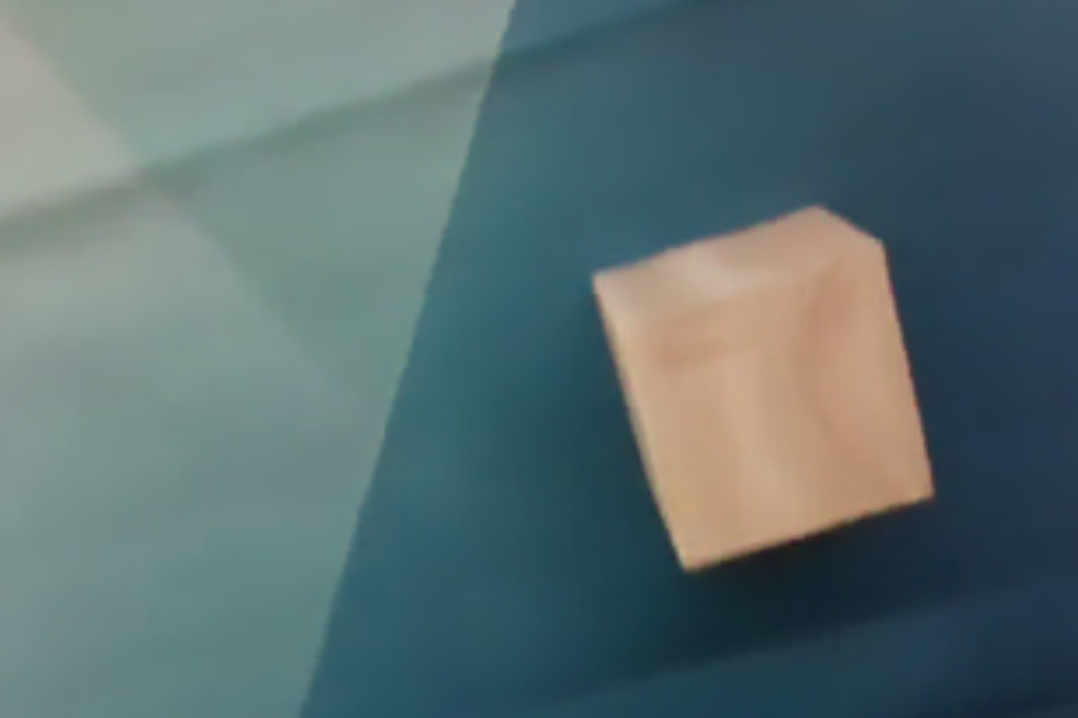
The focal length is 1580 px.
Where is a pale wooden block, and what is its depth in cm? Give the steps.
Location: (754, 313)
Opposite edges: (636, 422), (901, 345)
Size in pixels = sqrt((901 - 636)^2 + (422 - 345)^2) = 276 px
Actual size: about 5.9 cm
Distance = focal length * actual size / size in pixels = 1580 * 5.9 / 276 = 33.8 cm
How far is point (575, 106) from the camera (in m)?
0.382
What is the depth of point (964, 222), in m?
0.394
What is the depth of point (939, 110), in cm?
38.4
